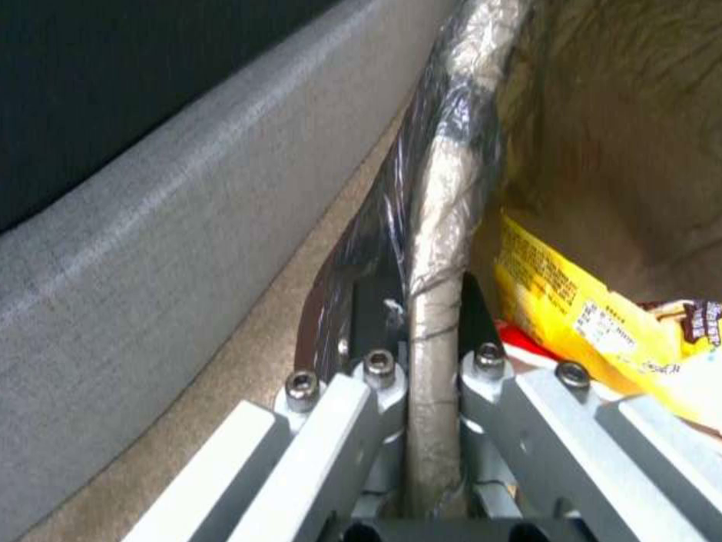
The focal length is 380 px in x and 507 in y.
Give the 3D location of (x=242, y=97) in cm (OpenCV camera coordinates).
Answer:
(-10.3, -11.3, 32.2)

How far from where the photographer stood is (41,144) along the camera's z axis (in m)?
0.230

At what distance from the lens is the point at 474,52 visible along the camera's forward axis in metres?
0.103

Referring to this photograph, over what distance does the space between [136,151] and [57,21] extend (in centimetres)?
7.9

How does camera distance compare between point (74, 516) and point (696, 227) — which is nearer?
point (696, 227)

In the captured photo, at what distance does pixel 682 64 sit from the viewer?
170 mm

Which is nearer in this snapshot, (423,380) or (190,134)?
(423,380)

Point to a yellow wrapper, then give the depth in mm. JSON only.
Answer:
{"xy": [567, 302], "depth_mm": 212}

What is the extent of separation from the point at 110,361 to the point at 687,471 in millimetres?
343

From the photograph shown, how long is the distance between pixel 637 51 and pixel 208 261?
0.322 m

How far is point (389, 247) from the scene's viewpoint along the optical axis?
12.9 centimetres

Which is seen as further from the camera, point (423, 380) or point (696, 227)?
point (696, 227)

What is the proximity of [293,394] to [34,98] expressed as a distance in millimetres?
239

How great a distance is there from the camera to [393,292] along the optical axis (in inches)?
4.62

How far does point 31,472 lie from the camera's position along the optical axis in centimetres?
28.0

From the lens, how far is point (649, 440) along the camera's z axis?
0.073 m

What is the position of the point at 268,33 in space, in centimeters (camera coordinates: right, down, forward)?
(-8.4, -16.1, 33.8)

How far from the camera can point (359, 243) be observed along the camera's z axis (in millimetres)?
144
